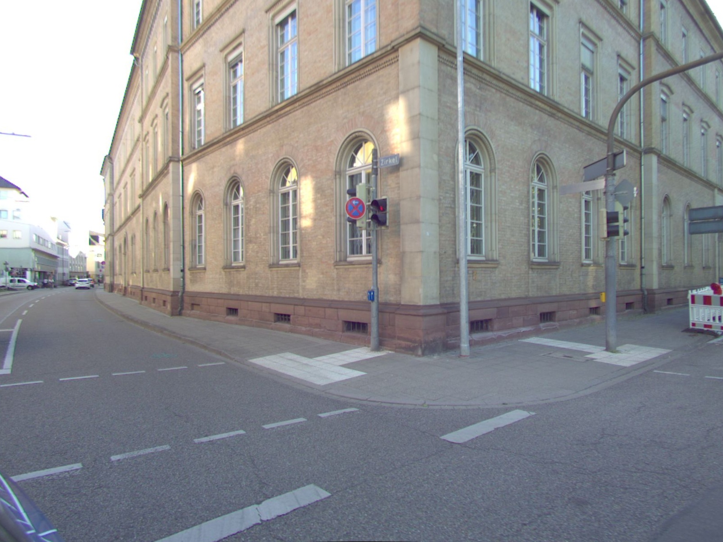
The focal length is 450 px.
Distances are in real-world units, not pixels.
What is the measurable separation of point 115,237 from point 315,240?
41.4 m

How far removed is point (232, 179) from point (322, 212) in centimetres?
502

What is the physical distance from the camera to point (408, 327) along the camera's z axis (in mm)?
8469

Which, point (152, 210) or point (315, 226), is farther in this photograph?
point (152, 210)

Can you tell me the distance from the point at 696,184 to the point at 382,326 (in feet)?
64.7

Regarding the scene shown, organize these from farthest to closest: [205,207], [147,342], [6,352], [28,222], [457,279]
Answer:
[28,222] → [205,207] → [147,342] → [6,352] → [457,279]

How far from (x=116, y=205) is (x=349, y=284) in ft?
141

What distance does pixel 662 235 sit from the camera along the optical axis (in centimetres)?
1717

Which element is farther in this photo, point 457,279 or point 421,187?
point 457,279

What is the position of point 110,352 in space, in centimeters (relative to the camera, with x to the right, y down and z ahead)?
(-552, 176, 1000)

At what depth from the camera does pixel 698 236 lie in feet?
61.1

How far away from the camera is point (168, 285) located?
737 inches

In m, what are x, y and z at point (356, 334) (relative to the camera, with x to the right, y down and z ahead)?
(-0.10, 1.37, 9.96)

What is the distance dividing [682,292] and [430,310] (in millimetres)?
16033

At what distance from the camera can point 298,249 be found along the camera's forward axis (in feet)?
38.2

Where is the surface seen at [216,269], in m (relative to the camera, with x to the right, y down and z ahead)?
(-4.90, -0.06, 15.35)

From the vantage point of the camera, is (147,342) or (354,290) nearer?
(354,290)

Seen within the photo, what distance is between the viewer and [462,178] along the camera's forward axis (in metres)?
8.17

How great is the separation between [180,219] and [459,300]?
12.6 m

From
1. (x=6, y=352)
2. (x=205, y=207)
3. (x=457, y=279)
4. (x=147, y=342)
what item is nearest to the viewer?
(x=457, y=279)

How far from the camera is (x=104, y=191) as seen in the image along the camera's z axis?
5554 centimetres

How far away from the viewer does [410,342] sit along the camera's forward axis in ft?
27.7

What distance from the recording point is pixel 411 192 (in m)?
8.56
